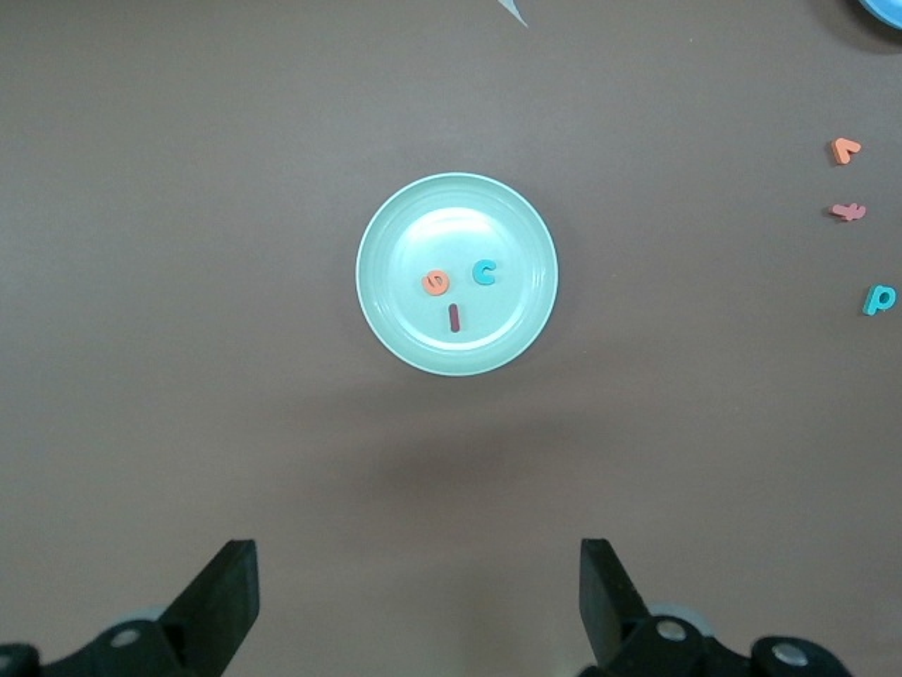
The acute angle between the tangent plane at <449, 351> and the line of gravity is 67 degrees.
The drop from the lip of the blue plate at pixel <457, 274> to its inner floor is 1.9cm.
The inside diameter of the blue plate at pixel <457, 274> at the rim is 18.6cm.
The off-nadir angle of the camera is 8 degrees.
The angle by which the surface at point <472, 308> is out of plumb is 87 degrees.
